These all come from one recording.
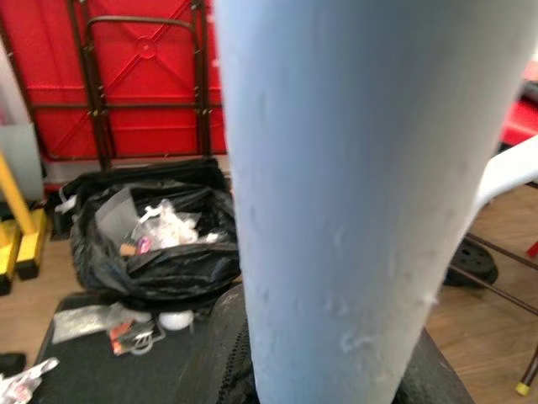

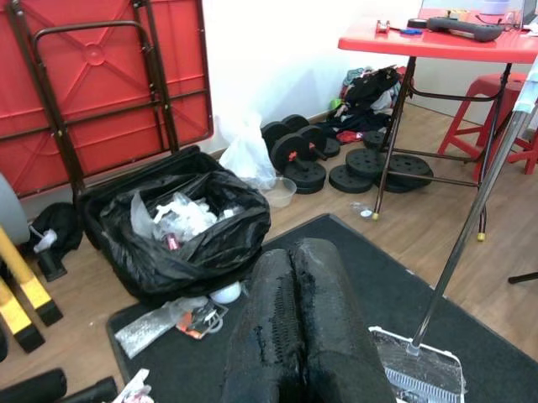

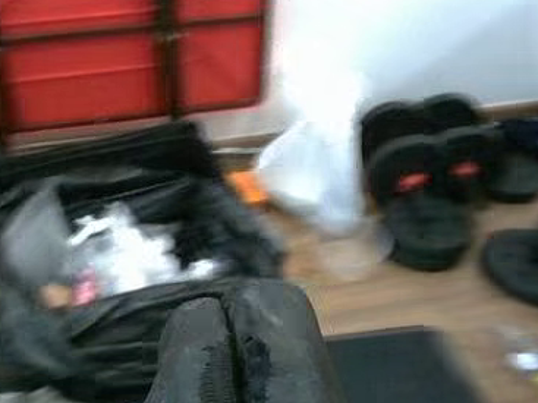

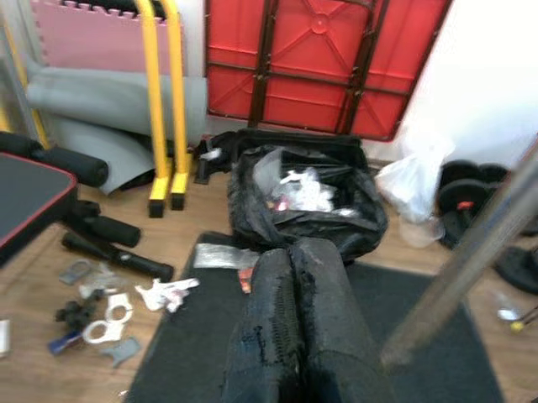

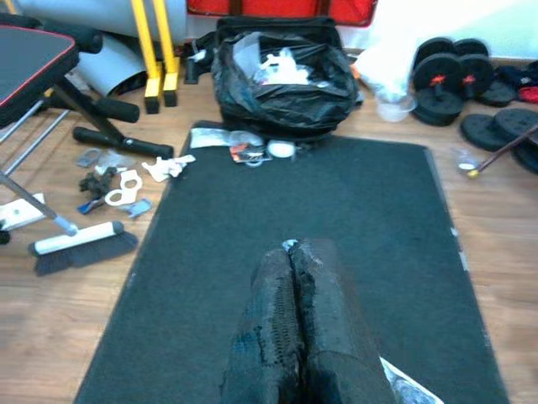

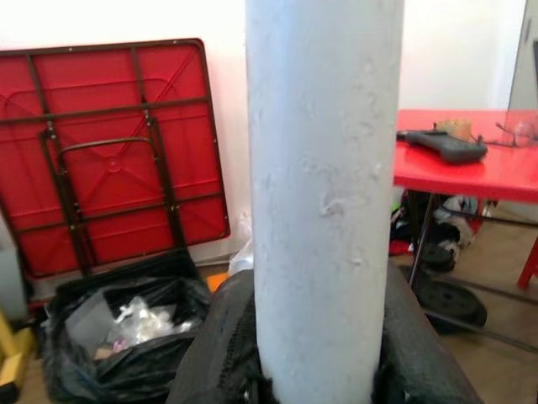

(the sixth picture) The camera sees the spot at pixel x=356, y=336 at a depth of 6 cm.
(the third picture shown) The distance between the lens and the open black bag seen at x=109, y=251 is 99 cm.
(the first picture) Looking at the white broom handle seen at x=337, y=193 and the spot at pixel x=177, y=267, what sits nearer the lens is the white broom handle seen at x=337, y=193.
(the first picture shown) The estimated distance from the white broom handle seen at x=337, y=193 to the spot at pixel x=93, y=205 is 110 cm.
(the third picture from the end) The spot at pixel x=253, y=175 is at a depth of 103 cm.
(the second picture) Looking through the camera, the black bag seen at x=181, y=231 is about 106 cm away.
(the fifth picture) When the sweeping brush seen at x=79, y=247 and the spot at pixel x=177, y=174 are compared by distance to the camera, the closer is the sweeping brush seen at x=79, y=247.
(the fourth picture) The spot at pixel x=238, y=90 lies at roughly 137 cm from the camera.
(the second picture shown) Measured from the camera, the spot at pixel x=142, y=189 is 107 cm away.
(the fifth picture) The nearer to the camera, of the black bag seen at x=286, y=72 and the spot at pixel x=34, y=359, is the spot at pixel x=34, y=359.
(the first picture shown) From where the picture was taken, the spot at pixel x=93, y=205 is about 101 cm away.
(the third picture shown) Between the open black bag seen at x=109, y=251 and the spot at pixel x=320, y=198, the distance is 53 cm.
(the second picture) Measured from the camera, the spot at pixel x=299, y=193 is 155 cm away.
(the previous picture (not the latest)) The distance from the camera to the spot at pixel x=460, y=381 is 77 cm.
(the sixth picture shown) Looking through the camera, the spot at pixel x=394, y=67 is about 5 cm away.
